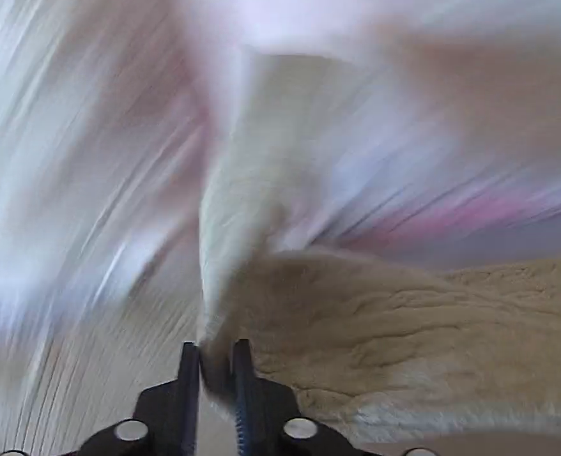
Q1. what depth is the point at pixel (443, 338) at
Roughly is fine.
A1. 8 inches

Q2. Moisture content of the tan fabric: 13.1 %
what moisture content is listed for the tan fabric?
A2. The tan fabric's moisture content is listed as 13.1 %.

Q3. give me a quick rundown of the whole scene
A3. A black gripper at the bottom of the view is at a piece of tan fabric, with part of it sticking up and the rest stretching off to the right. The background is heavily motion-blurred, with pale white, lilac and pink streaks. Not much detail can be made out behind the fabric.

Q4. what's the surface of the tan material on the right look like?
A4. It's covered in wrinkles and small creases, with a slightly fuzzy lower edge.

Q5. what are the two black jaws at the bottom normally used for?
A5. Gripping and holding things

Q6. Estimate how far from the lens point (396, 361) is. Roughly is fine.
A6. 8 inches

